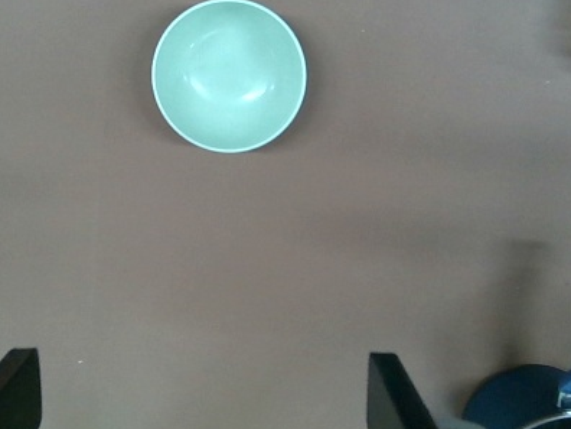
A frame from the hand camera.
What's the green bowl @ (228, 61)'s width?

5.3 in

